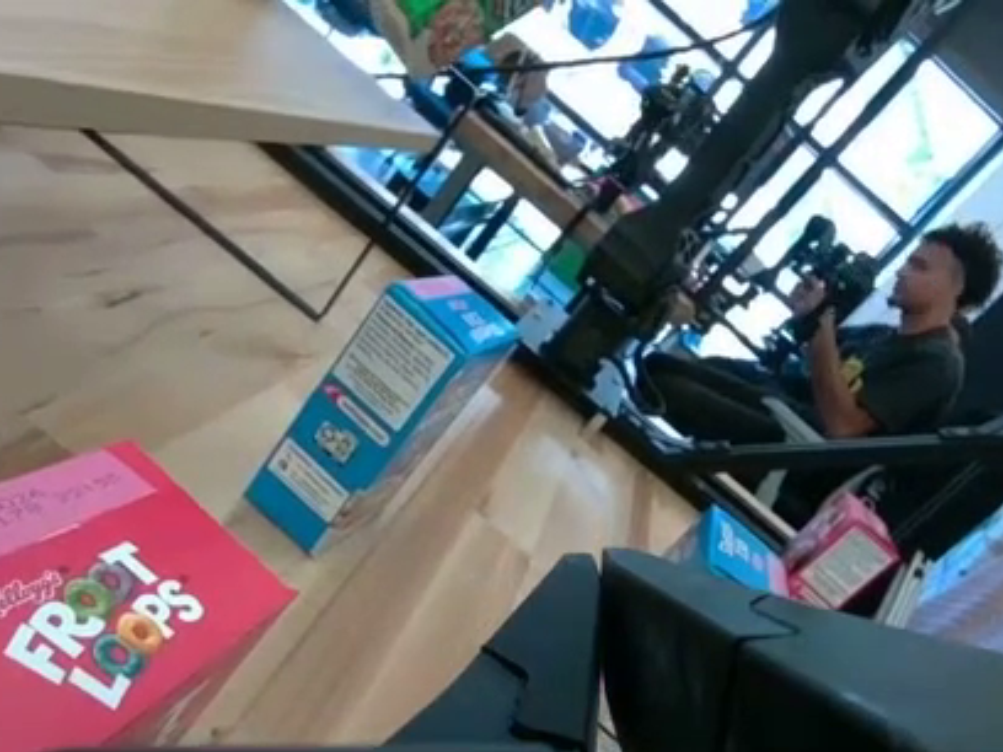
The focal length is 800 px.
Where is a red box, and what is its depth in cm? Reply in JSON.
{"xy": [839, 554], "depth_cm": 58.8}
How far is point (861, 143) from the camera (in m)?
3.781
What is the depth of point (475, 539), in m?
0.458
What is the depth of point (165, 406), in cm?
36.7
